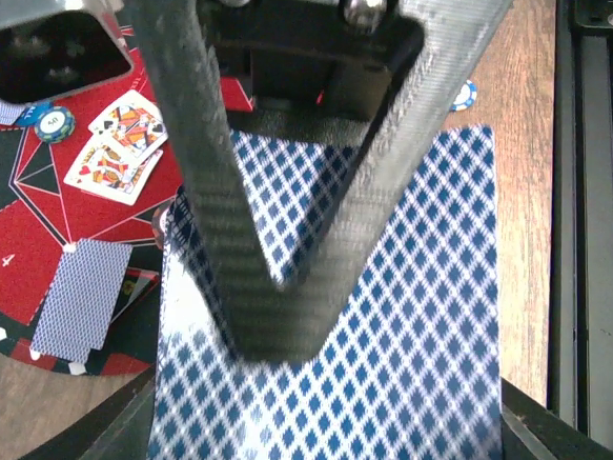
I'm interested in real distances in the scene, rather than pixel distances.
distance between the point at (605, 219) and the point at (309, 258) ... 33.4 centimetres
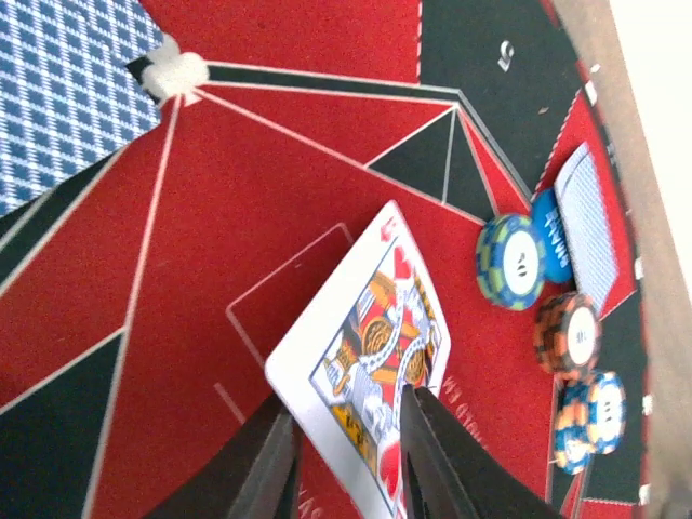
distance between the point at (515, 279) and the point at (549, 313) ... 3.8 centimetres
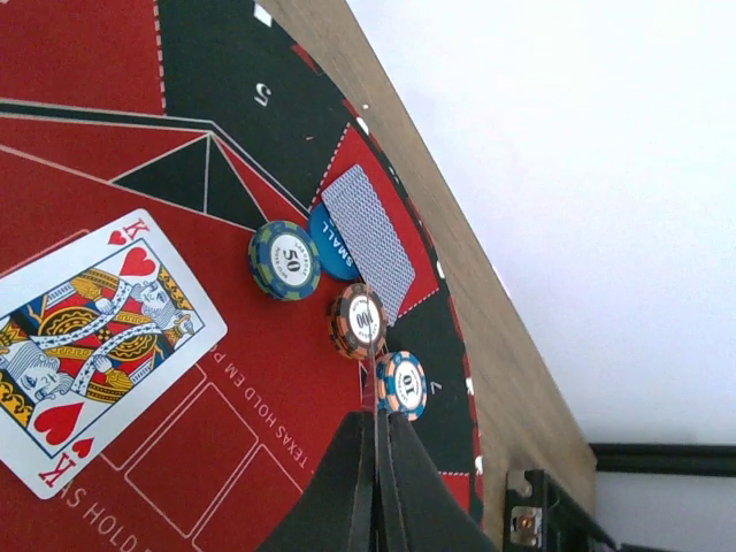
distance between the point at (36, 515) and the point at (446, 355) ... 26.3 centimetres
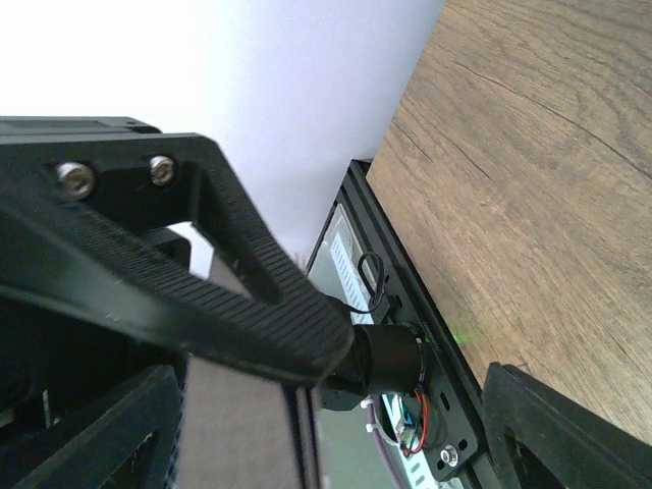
distance between the point at (59, 136) and the point at (585, 119) ... 28.3 centimetres
